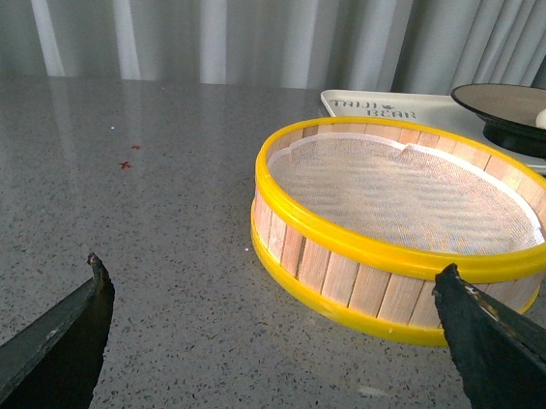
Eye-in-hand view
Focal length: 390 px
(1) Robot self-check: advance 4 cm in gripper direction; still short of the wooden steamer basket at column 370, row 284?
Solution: yes
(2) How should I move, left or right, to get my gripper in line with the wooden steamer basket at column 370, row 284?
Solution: right
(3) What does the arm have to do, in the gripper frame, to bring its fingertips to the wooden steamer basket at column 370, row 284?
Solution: 6.8 cm to the right, 8.0 cm down, 9.0 cm forward
